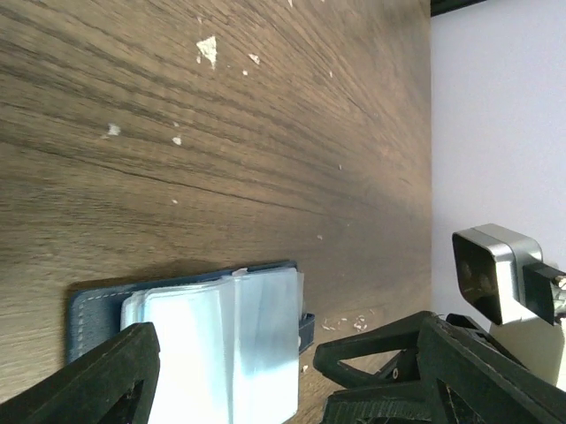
the spot at pixel (494, 148) vs the spot at pixel (336, 159) closest - the spot at pixel (336, 159)
the spot at pixel (276, 41) vs the spot at pixel (324, 124) closest - the spot at pixel (276, 41)
the spot at pixel (217, 405) depth from viewpoint - 17.6 cm
